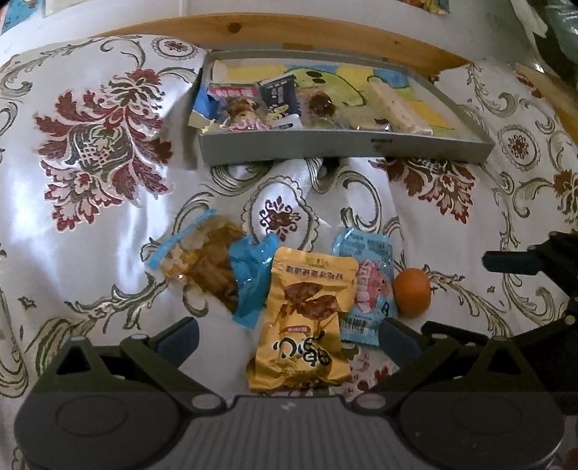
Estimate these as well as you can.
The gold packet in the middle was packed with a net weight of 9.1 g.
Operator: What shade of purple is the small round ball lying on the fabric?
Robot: The small round ball isn't purple; it is orange.
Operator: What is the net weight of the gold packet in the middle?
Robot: The gold packet has a net weight of 9.1 g.
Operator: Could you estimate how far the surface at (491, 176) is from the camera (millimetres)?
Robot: 293 millimeters.
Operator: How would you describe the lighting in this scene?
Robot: Bright and fairly even
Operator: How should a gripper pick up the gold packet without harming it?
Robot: Grip it gently by its sides, using light pressure so the packaging doesn't burst or crush the contents.
